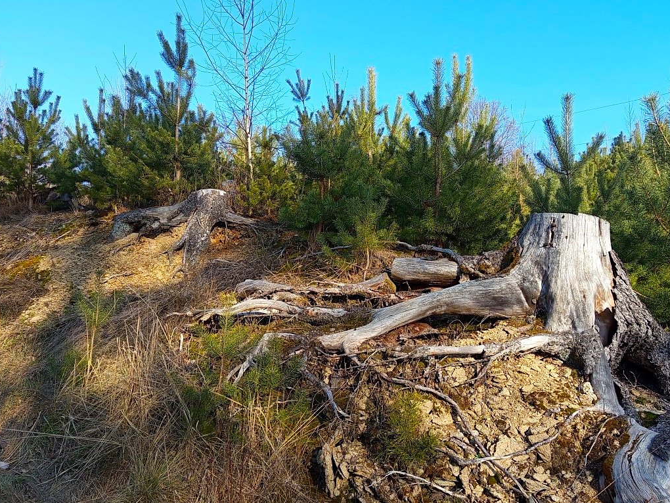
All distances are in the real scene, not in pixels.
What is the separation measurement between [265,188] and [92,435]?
157 inches

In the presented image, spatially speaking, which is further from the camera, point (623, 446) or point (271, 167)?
point (271, 167)

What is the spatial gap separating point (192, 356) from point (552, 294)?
2869 mm

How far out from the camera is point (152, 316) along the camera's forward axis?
3.72 meters

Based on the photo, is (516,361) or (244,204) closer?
(516,361)

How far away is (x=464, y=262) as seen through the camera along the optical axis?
11.7 ft

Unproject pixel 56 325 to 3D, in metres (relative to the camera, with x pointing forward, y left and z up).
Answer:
(4.28, 2.97, -0.79)

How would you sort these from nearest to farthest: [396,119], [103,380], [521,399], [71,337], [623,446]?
[623,446] < [521,399] < [103,380] < [71,337] < [396,119]

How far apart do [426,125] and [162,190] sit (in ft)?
15.6

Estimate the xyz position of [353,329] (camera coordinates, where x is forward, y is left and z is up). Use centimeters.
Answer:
(300, -14, -61)

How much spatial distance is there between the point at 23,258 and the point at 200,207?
9.28 feet

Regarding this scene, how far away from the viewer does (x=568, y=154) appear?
4.55 m

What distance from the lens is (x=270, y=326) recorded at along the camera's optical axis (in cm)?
340

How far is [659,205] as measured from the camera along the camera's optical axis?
3.33 meters

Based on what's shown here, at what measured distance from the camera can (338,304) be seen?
371 cm

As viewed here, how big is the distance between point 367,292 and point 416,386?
1.31 meters

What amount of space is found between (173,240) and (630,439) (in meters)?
5.69

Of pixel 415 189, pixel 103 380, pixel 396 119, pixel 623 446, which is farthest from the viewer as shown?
pixel 396 119

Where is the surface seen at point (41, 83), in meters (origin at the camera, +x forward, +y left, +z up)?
(8.17, 5.96, 3.42)

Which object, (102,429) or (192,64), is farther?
(192,64)

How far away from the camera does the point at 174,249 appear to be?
557 centimetres

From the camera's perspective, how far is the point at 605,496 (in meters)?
1.90

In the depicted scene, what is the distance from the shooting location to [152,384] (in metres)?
2.83
